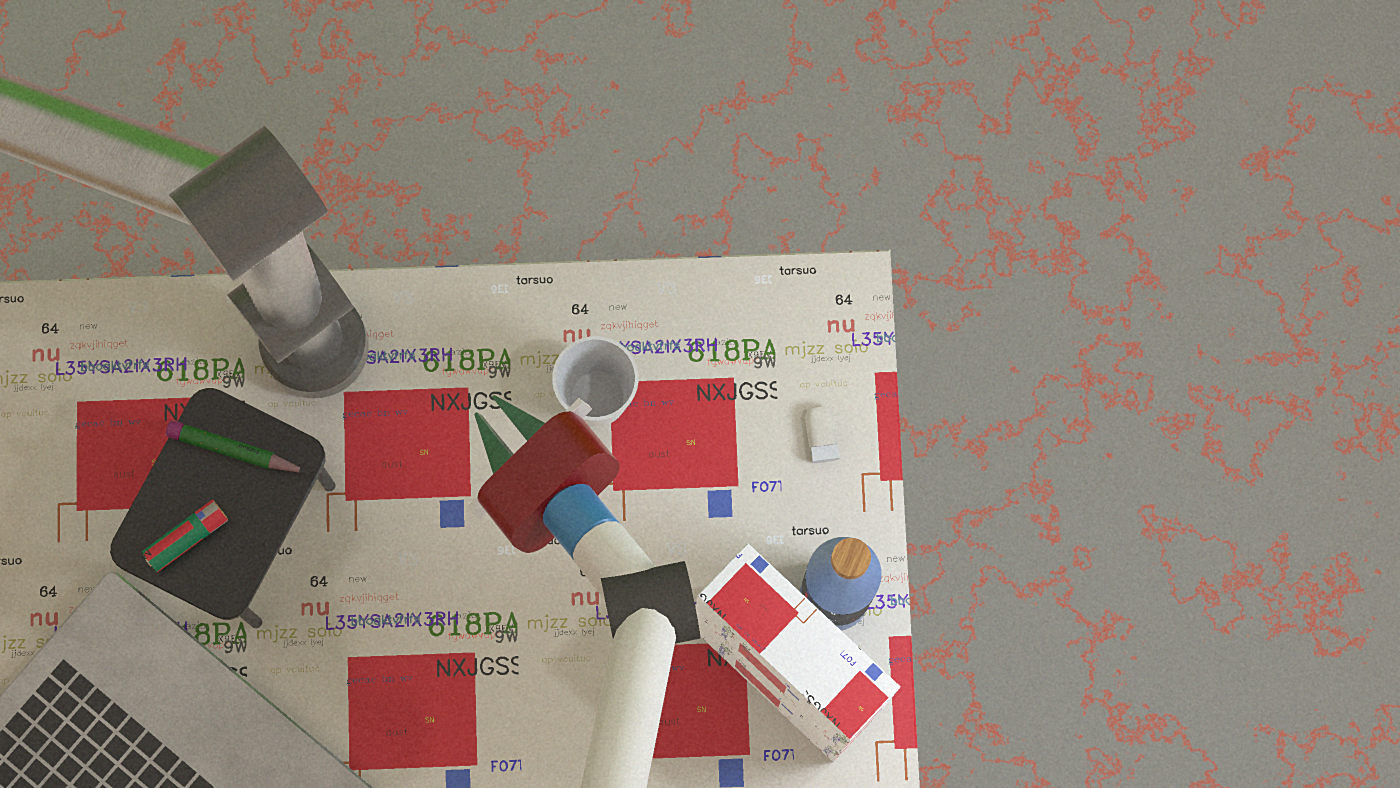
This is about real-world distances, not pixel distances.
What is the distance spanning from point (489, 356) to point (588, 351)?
0.10 metres

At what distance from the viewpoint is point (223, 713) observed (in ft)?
7.79

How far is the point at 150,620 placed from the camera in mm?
2391

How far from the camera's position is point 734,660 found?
234.8 centimetres

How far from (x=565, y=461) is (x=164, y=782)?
51.7cm

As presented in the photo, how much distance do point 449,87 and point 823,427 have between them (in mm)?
971

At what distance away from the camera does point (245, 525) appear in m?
2.28

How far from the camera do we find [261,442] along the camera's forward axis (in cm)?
229.8

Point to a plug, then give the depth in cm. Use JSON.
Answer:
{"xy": [822, 434], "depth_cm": 242.3}

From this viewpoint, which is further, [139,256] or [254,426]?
[139,256]

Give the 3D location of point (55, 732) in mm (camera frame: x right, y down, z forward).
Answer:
(-538, 283, 2371)

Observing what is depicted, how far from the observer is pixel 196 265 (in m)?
3.18

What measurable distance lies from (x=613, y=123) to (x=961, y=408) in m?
0.51

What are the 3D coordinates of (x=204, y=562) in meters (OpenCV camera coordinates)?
(-0.397, 0.135, 2.278)

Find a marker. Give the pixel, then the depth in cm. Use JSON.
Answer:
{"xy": [229, 447], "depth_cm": 228.2}

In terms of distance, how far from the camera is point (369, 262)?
3.19 m

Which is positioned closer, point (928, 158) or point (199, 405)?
point (199, 405)

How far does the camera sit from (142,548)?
227.9 cm

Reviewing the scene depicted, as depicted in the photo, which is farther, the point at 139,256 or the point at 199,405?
the point at 139,256
